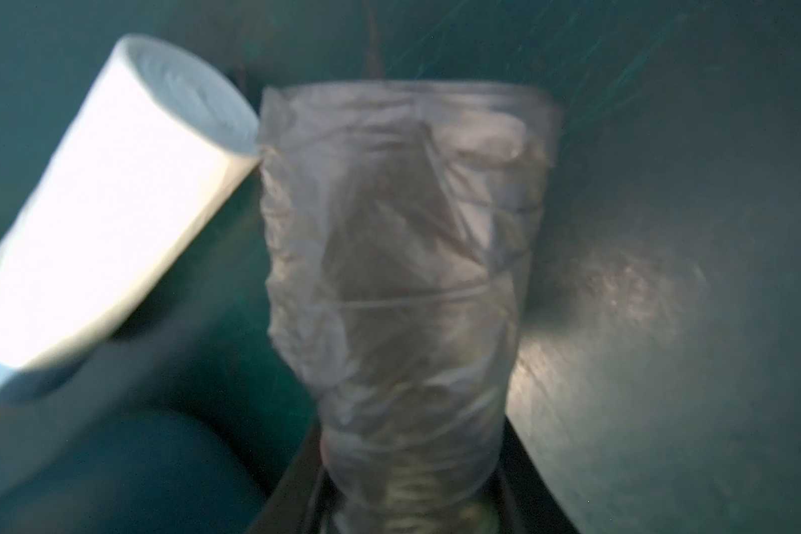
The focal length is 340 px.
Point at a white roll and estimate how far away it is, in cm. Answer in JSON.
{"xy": [106, 210], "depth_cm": 10.8}
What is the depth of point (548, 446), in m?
0.124
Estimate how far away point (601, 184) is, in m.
0.104
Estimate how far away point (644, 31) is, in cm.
9.4
